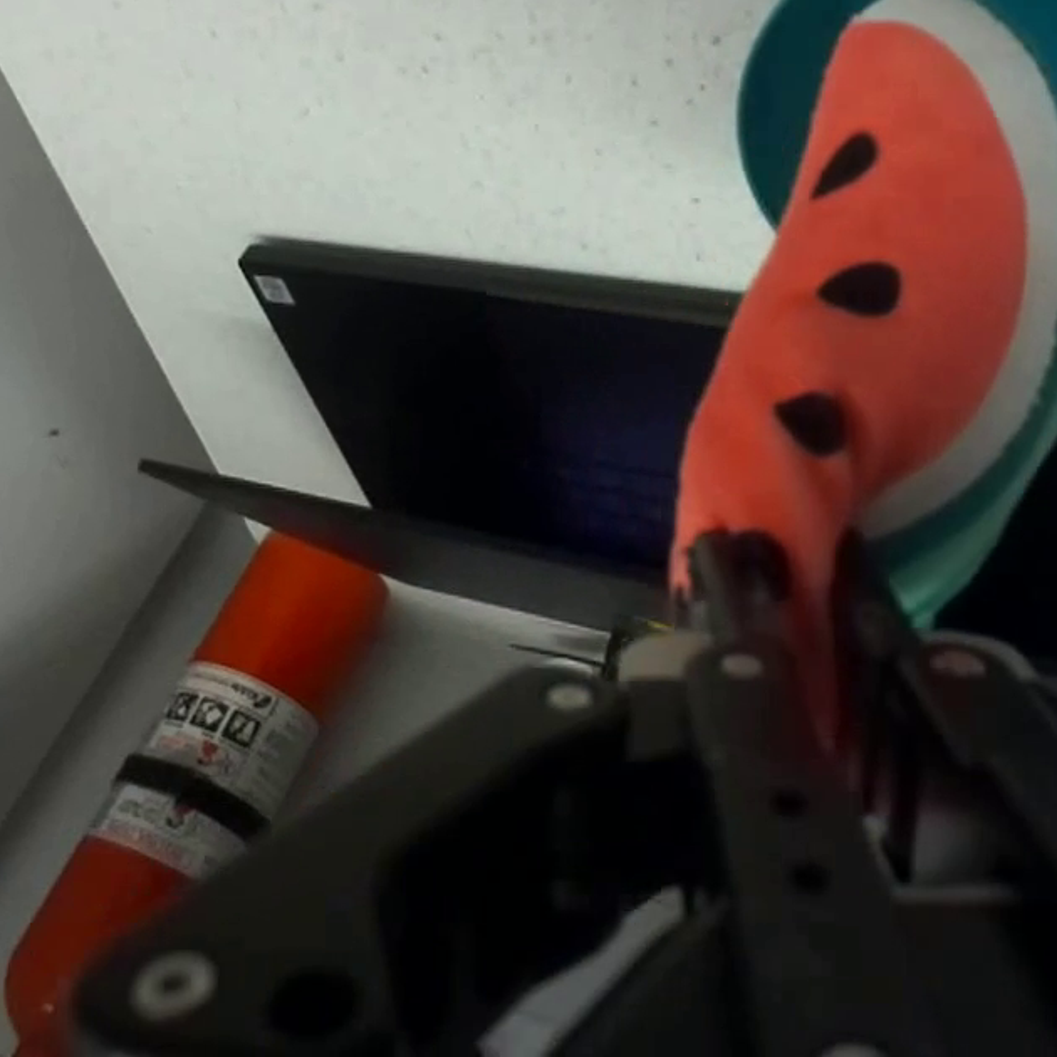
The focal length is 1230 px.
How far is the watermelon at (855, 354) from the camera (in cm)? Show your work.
Physical size ≈ 4.7 cm
Edge pixels: (737, 310), (1056, 430)
Size in the image = √((1056 − 737)² + (430 − 310)²) = 341 px
Depth = focal length × physical size / size in the image = 1230 × 4.7 / 341 = 17.0 cm
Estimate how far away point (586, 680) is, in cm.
12.3
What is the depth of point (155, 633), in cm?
75.7
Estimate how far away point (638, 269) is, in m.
0.421
